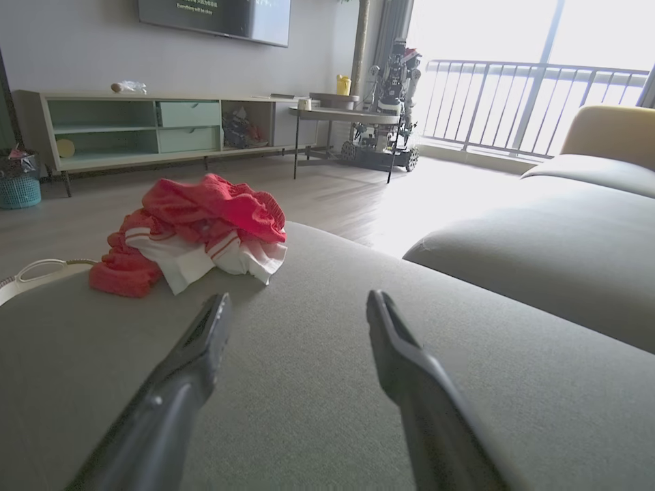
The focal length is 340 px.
Q: What's farther from the viewpoint: the surface at (587, 276) or the surface at (37, 73)?
A: The surface at (37, 73).
Q: I'm trying to tell which is farther from the camera, the surface at (391, 40) or the surface at (207, 323).
A: The surface at (391, 40).
Q: I wonder if the surface at (527, 411) is further away from the camera than the surface at (255, 49).
A: No.
